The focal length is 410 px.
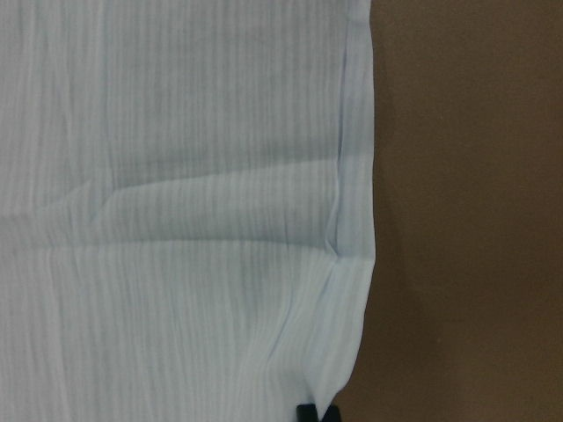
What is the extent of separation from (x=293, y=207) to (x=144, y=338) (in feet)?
0.32

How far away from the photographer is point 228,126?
0.636ft

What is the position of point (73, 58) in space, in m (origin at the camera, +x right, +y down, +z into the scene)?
(-0.104, -0.075, 0.202)

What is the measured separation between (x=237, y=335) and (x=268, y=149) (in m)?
0.09

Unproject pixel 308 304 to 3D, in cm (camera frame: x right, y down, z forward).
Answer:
(1.2, 4.4, 18.6)

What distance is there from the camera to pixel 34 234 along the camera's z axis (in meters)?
0.20

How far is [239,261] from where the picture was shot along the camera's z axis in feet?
0.63

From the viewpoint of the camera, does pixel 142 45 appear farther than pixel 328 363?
Yes

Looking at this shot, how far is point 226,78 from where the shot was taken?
194 mm

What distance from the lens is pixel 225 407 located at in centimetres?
19.3

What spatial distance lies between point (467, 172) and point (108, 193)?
170 mm

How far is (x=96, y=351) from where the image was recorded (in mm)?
201

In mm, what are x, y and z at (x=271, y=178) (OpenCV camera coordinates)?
(-5, -15, 191)

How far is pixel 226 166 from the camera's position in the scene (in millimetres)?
194

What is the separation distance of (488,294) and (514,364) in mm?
33

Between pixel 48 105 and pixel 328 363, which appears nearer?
pixel 328 363

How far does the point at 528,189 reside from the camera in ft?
0.60

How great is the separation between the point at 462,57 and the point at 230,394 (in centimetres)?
18.9

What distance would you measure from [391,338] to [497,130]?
10.6cm

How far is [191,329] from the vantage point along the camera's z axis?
0.20m
